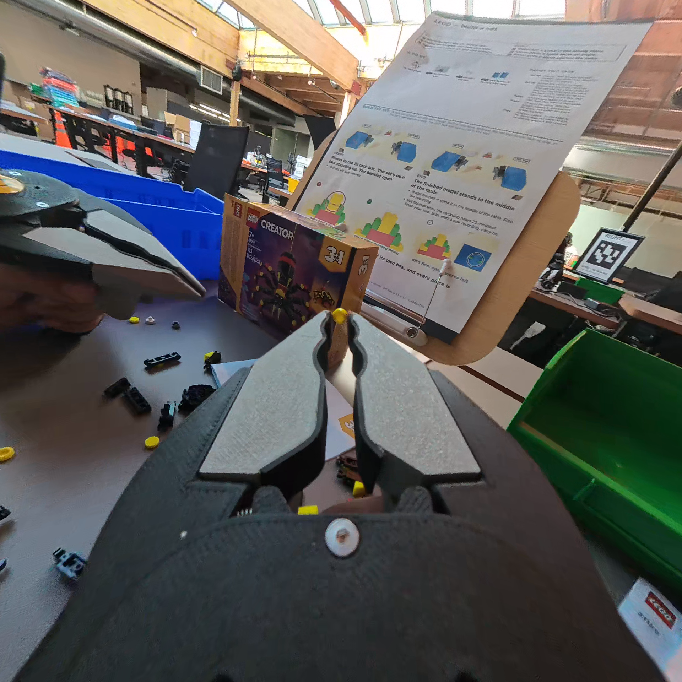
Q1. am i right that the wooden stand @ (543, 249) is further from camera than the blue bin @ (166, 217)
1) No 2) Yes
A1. 1)

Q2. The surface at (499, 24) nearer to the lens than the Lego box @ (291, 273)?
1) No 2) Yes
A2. 1)

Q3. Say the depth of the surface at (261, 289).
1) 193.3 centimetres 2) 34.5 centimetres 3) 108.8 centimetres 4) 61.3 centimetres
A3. 2)

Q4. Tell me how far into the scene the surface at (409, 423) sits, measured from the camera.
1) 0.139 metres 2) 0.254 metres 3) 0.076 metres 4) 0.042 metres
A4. 3)

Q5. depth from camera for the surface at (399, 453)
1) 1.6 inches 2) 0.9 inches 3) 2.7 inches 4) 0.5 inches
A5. 3)

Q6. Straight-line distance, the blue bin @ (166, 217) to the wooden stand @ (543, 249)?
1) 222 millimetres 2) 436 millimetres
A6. 2)

